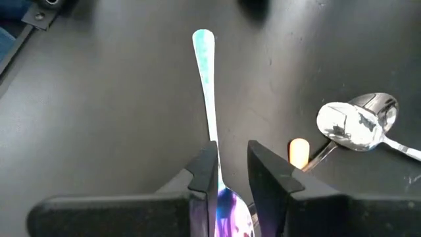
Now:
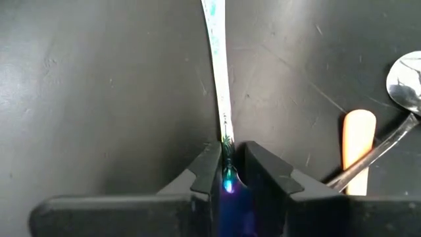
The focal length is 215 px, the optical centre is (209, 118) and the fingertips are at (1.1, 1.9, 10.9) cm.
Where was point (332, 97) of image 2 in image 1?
[282, 130]
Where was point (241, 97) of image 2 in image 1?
[225, 131]
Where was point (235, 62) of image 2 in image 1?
[220, 110]
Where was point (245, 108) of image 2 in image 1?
[227, 139]
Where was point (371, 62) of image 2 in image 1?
[307, 108]
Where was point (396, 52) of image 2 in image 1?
[323, 102]
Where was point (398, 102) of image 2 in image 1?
[323, 133]
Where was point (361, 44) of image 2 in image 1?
[300, 98]
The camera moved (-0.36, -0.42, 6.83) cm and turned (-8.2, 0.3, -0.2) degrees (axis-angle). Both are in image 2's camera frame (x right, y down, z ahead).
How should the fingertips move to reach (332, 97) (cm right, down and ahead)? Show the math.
Same point in image 1: (282, 130)
Lens distortion: small
Corrected for the turn = (282, 130) rotated by (8.2, -0.3, 0.2) degrees = (281, 99)
Parallax in x = 281 − 332 = -51 px
Pixels from centre = 281 − 209 = 72 px
Depth = (focal length × move right − pixels from centre × move ahead) ÷ parallax = (215 × (-0.36) − 72 × 6.83) ÷ (-51) = (-77.4 − 491.76) ÷ (-51) = -569.16 ÷ (-51) = 11.2 cm
Right of the camera = (x − centre x) × depth ÷ focal length = (332 − 209) × 11.2 ÷ 215 = 6.4 cm
Down from the camera = (y − centre y) × depth ÷ focal length = (97 − 118) × 11.2 ÷ 215 = -1.1 cm
Offset = (right, down, depth) − fingertips = (6.4, -1.1, 11.2) − (1.1, 1.9, 10.9) = (5.3, -3.0, 0.3) cm
Would the fingertips close on that exact spot? no
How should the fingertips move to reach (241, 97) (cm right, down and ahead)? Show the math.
Same point in image 1: (225, 131)
Lens distortion: small
Corrected for the turn = (225, 131) rotated by (8.2, -0.3, 0.2) degrees = (224, 100)
Parallax in x = 224 − 241 = -17 px
Pixels from centre = 224 − 209 = 15 px
Depth = (focal length × move right − pixels from centre × move ahead) ÷ parallax = (215 × (-0.36) − 15 × 6.83) ÷ (-17) = (-77.4 − 102.45) ÷ (-17) = -179.85 ÷ (-17) = 10.6 cm
Right of the camera = (x − centre x) × depth ÷ focal length = (241 − 209) × 10.6 ÷ 215 = 1.6 cm
Down from the camera = (y − centre y) × depth ÷ focal length = (97 − 118) × 10.6 ÷ 215 = -1.0 cm
Offset = (right, down, depth) − fingertips = (1.6, -1.0, 10.6) − (1.1, 1.9, 10.9) = (0.5, -2.9, -0.3) cm
Would the fingertips close on that exact spot? no
